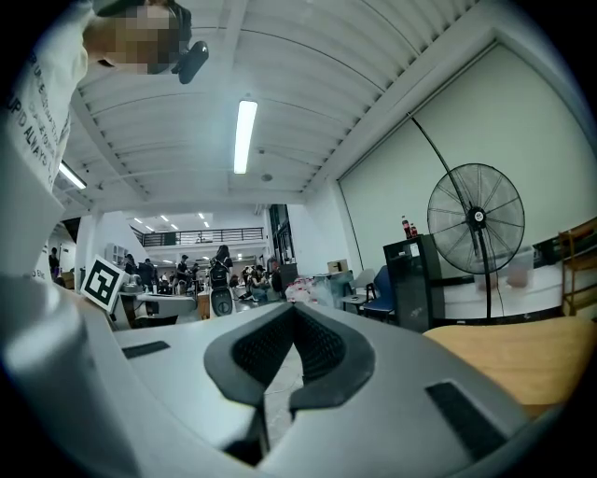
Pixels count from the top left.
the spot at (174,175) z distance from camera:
7 feet
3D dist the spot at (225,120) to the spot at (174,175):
5 feet
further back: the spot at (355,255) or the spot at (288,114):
the spot at (355,255)
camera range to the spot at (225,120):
5 feet
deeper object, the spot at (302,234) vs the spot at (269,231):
the spot at (269,231)
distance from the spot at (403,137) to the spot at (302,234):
10 feet
